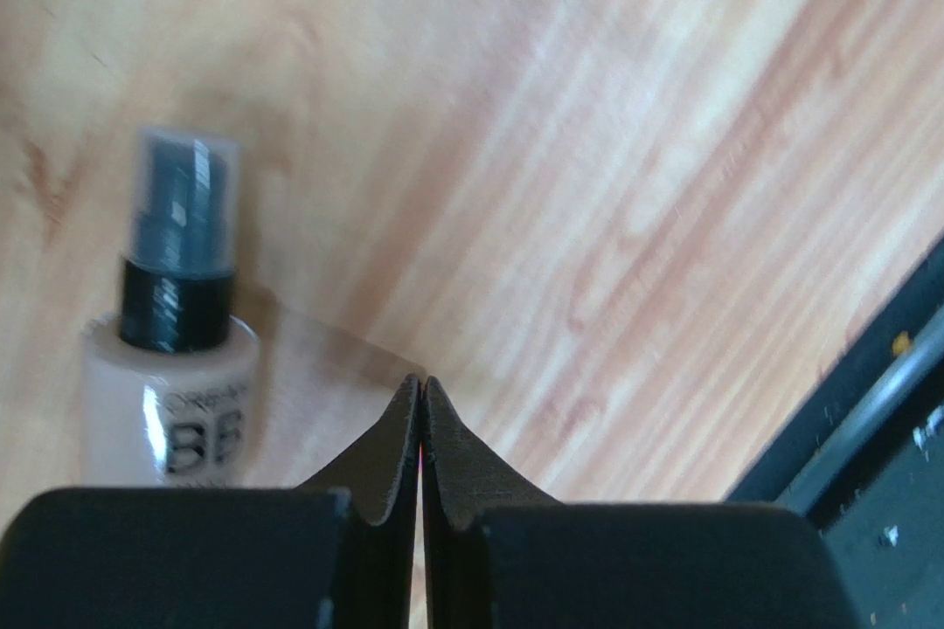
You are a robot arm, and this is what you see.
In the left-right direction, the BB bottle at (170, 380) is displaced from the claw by 5.2 centimetres left.
